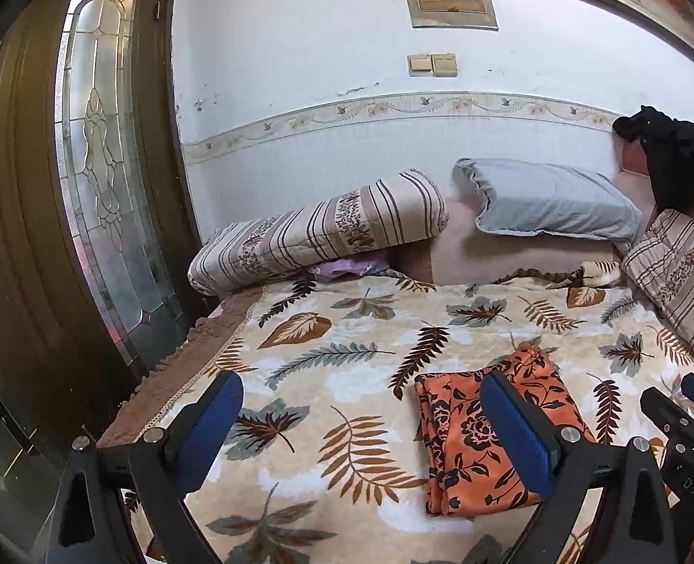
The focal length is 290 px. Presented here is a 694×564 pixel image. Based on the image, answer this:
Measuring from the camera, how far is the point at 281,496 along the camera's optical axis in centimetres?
30.1

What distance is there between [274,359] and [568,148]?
1.23 m

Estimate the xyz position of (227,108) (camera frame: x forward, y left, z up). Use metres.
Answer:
(1.012, 0.511, 0.736)

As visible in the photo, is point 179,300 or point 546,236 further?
point 179,300

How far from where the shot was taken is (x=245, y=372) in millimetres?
555

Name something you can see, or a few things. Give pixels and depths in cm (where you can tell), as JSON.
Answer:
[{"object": "glass panel", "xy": [108, 201]}, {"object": "leaf-print blanket", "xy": [341, 344], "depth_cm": 60.5}, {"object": "striped bolster", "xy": [322, 229], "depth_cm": 70.0}]

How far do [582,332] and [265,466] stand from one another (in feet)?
2.22

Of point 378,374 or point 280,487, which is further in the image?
point 378,374

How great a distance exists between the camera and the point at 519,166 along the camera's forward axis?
800 mm

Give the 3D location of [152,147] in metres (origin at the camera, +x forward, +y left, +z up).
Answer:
(0.879, 0.774, 0.535)

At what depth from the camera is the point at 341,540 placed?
24.0cm

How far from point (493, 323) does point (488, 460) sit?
38.9cm

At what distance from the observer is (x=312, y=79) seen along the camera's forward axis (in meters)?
0.92

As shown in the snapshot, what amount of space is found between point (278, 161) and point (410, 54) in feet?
2.17

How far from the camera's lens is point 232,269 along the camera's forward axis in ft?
2.57

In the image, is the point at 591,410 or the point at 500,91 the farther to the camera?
the point at 500,91

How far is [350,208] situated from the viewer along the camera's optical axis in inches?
27.65

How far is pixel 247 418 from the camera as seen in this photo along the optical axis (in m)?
0.44
